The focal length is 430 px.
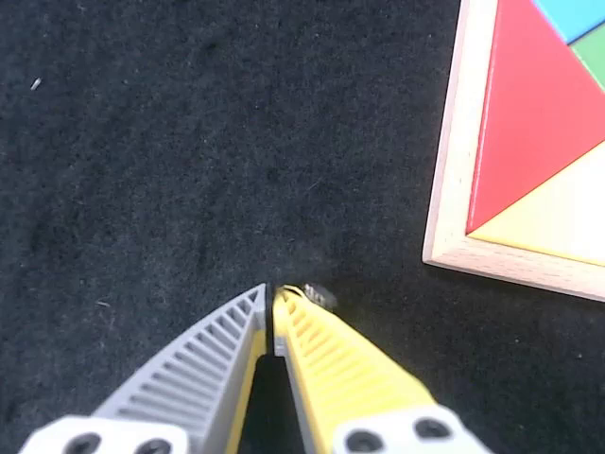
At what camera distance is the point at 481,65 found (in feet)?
0.483

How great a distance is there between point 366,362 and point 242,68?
0.333 feet

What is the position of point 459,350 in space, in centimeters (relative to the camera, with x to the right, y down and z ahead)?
(5.4, 4.1, 13.9)

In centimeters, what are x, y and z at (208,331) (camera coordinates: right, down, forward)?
(-2.0, 2.7, 10.4)

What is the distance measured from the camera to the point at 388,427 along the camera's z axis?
0.072 metres

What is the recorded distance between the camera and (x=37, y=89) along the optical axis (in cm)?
13.9

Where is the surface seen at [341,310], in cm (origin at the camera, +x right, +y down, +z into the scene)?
(1.6, 2.9, 13.8)

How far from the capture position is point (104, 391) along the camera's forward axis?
0.131 m

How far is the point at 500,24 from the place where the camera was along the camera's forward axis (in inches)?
5.86

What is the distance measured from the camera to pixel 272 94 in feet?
0.473

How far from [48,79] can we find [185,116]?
0.149 ft

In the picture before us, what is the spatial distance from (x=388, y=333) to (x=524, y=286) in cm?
4.8

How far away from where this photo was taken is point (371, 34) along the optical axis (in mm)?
148

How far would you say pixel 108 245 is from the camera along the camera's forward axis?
5.35 inches

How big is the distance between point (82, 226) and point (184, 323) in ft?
0.145

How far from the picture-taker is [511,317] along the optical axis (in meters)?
0.141

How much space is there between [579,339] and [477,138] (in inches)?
2.91

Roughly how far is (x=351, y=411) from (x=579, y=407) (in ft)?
0.342
